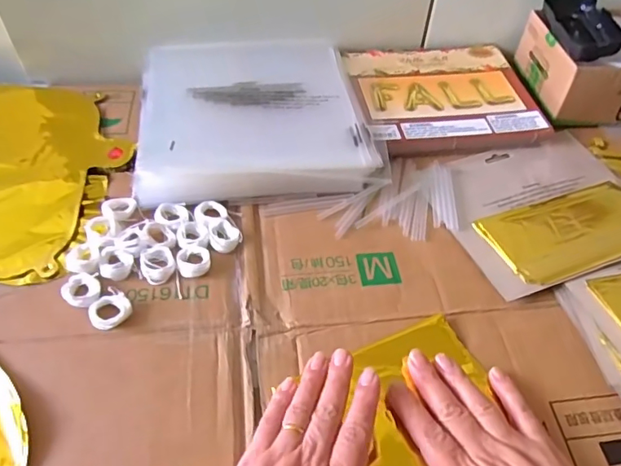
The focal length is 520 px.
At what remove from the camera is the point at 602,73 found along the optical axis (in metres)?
0.518

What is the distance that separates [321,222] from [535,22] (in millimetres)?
352

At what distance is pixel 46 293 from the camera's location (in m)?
0.413

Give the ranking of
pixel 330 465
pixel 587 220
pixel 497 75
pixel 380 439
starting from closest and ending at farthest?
pixel 330 465, pixel 380 439, pixel 587 220, pixel 497 75

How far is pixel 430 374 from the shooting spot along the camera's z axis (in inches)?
14.37

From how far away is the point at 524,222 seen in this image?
45.7 centimetres

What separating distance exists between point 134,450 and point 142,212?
0.212m

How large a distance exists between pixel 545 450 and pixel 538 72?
420 millimetres

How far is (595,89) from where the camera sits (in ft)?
1.738

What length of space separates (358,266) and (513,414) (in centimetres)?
16.0

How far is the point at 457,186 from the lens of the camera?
19.51 inches

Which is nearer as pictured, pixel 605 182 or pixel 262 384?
pixel 262 384

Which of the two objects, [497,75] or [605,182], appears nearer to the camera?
[605,182]

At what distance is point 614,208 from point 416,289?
206mm

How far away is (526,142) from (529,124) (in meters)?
0.020

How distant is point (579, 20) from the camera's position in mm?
573

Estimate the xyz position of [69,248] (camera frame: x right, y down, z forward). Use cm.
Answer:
(-20.4, 1.3, 44.0)

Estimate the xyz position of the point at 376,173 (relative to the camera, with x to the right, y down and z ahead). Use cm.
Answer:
(6.0, -5.5, 47.4)

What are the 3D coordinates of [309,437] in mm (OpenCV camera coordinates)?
(-1, 128, 325)

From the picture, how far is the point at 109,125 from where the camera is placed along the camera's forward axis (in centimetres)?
54.7

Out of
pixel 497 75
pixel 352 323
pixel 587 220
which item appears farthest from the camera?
pixel 497 75

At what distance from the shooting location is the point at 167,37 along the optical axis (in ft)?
2.325
